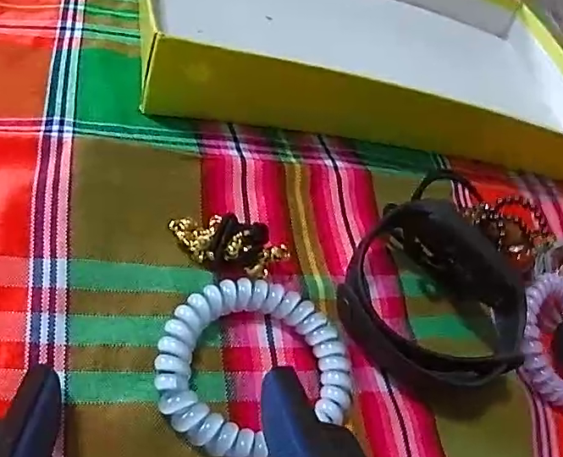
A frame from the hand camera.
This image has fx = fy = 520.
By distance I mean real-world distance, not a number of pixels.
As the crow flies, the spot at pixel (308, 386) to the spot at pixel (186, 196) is 69 mm.
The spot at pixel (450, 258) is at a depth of 169 mm.
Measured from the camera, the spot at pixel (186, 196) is 162 mm away.
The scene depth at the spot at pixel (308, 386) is 144 mm.
